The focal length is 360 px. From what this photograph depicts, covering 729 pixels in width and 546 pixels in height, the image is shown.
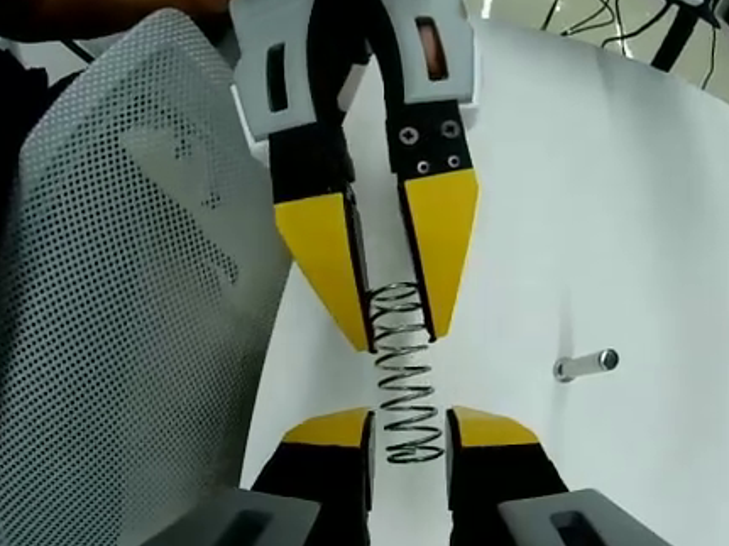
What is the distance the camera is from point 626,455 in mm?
169

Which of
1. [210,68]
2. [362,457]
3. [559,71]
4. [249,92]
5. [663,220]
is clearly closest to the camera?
[362,457]

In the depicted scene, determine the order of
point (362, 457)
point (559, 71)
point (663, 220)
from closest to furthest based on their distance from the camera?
point (362, 457)
point (663, 220)
point (559, 71)

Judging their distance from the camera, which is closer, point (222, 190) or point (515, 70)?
point (222, 190)

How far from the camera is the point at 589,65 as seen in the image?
0.296 metres

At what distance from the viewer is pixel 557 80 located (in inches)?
11.33

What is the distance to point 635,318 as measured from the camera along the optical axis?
7.93 inches

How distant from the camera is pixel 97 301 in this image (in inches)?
5.78

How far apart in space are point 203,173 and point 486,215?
18.9 centimetres

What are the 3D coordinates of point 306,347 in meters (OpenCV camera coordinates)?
(-0.037, 0.047, 0.221)

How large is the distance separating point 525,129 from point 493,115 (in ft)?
0.100

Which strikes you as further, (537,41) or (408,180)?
(537,41)

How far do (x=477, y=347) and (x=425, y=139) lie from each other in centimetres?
14.9

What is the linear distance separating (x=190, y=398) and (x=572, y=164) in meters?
0.333

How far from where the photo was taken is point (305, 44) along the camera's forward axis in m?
0.098

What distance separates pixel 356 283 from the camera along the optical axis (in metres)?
0.108

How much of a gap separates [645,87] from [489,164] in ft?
0.866

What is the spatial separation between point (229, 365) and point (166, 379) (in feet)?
0.166

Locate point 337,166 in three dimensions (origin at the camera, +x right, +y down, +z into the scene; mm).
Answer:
(-9, -32, 106)

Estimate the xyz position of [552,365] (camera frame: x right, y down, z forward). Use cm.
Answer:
(11.7, 6.1, 20.0)

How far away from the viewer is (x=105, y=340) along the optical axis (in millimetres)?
151

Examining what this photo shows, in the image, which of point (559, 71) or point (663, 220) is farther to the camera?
point (559, 71)

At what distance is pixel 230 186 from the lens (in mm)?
210
